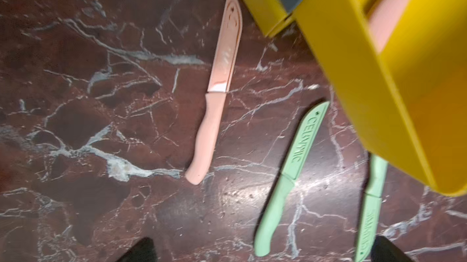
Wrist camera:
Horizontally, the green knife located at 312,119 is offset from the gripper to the right.
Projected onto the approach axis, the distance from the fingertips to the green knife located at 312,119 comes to 14 centimetres.
